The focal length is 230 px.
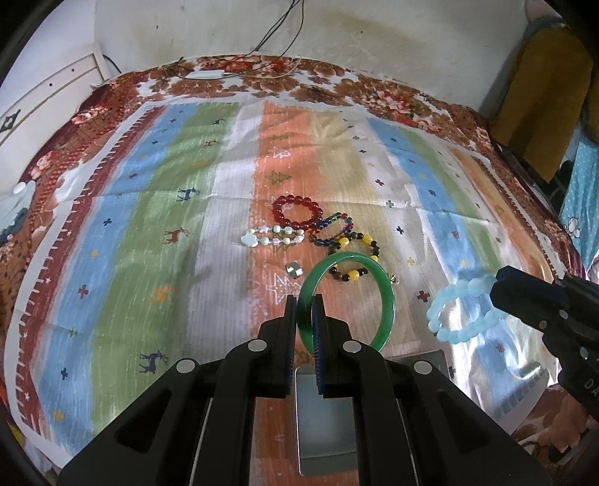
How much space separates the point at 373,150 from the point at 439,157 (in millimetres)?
275

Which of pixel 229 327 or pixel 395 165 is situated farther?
pixel 395 165

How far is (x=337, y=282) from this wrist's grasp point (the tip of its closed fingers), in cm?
15.4

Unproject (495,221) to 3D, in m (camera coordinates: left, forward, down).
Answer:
(-0.518, 0.461, -0.068)

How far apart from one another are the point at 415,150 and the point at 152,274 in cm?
67.8

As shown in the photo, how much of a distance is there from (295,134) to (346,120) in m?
0.200

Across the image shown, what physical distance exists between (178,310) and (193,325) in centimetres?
2.5

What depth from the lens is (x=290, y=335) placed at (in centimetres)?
8.7

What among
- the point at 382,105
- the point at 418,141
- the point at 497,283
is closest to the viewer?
the point at 497,283

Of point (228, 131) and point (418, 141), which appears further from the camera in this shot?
point (418, 141)

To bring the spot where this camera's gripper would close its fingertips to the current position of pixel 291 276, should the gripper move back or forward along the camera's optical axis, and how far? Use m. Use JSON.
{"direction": "forward", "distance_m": 0.141}

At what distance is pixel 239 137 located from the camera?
431mm

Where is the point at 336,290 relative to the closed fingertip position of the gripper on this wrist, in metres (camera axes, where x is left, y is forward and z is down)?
(-0.039, 0.140, 0.018)

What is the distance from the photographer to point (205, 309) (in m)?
0.223

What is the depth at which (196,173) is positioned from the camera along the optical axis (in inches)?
13.54

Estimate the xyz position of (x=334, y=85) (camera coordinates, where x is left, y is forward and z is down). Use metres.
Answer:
(-0.114, 0.705, -0.606)

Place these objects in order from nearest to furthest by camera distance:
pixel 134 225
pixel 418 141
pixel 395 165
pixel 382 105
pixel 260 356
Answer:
pixel 260 356 < pixel 134 225 < pixel 395 165 < pixel 418 141 < pixel 382 105

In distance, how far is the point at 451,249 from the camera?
1.164 feet

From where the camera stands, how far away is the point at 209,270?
0.827ft

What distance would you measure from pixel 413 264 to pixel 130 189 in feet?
1.546

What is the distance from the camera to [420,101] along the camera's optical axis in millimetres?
796

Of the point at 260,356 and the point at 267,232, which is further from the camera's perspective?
the point at 267,232

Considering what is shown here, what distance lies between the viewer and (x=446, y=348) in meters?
0.233

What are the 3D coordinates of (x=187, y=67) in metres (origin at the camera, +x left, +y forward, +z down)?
(0.468, 0.625, -0.727)

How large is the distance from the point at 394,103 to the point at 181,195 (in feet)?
2.812

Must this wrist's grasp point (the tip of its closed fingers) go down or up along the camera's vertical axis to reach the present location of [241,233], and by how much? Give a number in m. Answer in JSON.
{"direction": "up", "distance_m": 0.053}

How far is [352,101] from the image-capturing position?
0.681 m
